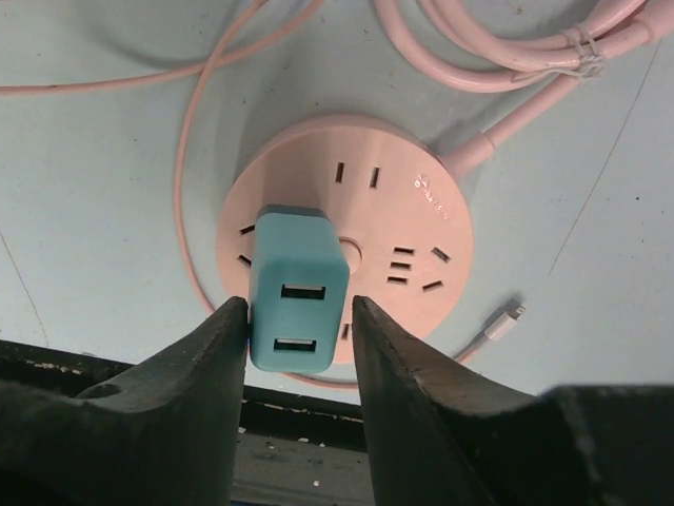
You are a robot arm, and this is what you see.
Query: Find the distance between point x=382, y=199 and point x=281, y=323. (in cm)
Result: 7
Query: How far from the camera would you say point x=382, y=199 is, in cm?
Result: 17
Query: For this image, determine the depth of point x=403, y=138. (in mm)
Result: 161
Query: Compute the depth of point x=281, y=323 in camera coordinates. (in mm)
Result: 129
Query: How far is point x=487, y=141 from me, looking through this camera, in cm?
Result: 19
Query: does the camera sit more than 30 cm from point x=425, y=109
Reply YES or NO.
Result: NO.
